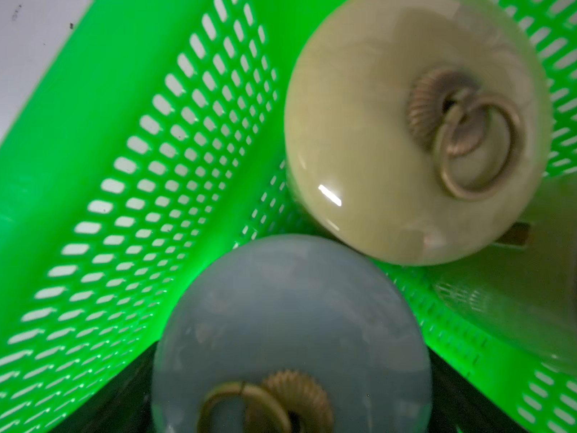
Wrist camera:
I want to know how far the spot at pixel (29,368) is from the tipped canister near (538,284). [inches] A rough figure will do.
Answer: 7
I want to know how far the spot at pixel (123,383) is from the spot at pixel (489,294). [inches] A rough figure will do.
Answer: 6
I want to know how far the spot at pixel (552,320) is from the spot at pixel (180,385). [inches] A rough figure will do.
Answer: 5
